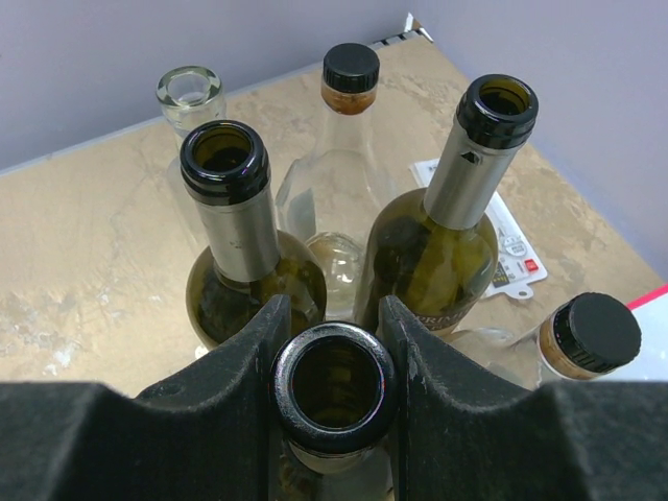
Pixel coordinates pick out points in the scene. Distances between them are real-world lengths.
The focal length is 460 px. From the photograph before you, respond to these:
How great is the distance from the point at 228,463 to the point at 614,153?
52.1cm

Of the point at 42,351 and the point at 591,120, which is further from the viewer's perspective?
the point at 591,120

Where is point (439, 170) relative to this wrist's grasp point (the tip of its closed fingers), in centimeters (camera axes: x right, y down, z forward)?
(4.6, -5.3, 4.9)

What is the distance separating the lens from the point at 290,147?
0.528 m

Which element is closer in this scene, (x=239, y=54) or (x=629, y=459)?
(x=629, y=459)

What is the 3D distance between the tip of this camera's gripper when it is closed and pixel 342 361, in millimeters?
42

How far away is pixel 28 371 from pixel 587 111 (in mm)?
593

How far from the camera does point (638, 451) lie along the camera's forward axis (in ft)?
0.101

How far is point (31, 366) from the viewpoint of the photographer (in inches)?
15.45

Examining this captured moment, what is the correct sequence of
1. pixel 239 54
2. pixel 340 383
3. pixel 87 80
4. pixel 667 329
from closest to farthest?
pixel 340 383
pixel 667 329
pixel 87 80
pixel 239 54

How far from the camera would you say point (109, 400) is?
0.036m

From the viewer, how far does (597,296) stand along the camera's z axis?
0.544 ft

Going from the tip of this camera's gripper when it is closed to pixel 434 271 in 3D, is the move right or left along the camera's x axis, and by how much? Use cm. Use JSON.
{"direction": "right", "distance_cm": 5.1}

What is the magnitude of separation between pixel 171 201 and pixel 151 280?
3.64 inches

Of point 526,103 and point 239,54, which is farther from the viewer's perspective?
point 239,54

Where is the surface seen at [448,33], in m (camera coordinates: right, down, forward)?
(0.156, -0.296, 0.619)

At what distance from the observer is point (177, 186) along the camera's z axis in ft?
1.624

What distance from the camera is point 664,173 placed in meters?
0.423

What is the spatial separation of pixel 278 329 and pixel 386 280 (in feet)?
0.469

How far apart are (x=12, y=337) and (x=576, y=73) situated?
60.4 centimetres

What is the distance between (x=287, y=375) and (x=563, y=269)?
440 mm

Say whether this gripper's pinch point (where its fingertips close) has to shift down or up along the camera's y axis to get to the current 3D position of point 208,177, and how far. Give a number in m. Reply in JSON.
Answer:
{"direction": "up", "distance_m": 0.040}

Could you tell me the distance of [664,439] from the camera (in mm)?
31

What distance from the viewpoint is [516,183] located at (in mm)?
520

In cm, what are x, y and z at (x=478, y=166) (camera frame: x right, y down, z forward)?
(5.6, -3.3, 17.7)

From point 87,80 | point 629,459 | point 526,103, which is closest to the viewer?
point 629,459

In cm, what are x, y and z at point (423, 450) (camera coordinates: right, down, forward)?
(1.3, 3.0, 6.6)
